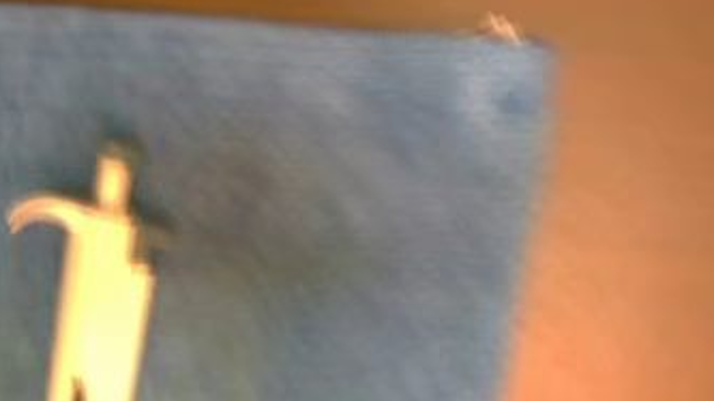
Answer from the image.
Which of these is closer to the viewer: point (640, 374) or the pipette at (93, 367)? the pipette at (93, 367)
Where along the depth axis is point (423, 61), counting from the camera in centimeters? 27.0 centimetres
I'd like the distance from the camera to the cloth at (324, 230). (Unit: centimeters) 27.8 centimetres
Estimate the distance from the camera to point (331, 299). (Unit: centimeters) 28.2 centimetres
What's the depth of point (712, 91) in this frame in centimeters? 28.8 centimetres
